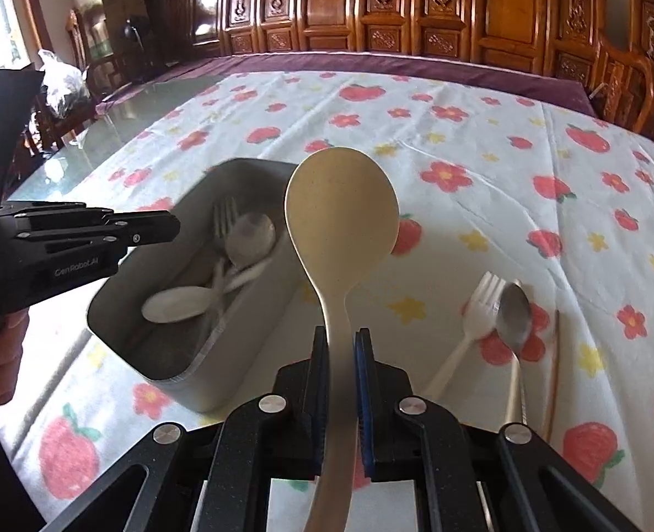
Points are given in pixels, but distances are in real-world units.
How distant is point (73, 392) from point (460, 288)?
0.337 m

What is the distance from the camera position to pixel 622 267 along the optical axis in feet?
0.749

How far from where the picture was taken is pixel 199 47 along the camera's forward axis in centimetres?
142.5

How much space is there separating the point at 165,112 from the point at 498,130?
2.093 feet

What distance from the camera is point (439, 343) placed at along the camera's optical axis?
21.9 cm

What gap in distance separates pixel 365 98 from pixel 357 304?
0.391 meters

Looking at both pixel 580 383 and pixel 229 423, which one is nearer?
pixel 229 423

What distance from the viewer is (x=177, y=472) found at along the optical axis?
5.8 cm

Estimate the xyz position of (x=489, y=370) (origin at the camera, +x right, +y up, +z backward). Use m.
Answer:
(0.107, -0.070, -0.199)

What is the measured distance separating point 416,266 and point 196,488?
23.2 centimetres

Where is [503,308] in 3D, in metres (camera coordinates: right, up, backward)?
(0.118, -0.029, -0.204)

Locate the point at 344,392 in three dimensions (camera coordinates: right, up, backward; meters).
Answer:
(0.005, -0.040, -0.101)

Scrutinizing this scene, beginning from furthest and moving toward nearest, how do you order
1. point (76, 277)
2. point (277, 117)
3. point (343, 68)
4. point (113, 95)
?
point (113, 95), point (343, 68), point (277, 117), point (76, 277)

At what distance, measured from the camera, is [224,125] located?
496mm

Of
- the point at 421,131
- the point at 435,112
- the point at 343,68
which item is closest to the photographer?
the point at 421,131

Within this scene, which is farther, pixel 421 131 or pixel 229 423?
pixel 421 131

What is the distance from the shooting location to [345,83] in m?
0.558

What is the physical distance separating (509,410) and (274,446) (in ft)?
0.570

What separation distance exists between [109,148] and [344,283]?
25.73 inches

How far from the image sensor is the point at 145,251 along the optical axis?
0.827 feet

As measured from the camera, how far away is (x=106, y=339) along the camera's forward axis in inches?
8.55

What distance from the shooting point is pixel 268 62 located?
1.130 m

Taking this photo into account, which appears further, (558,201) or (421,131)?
(421,131)
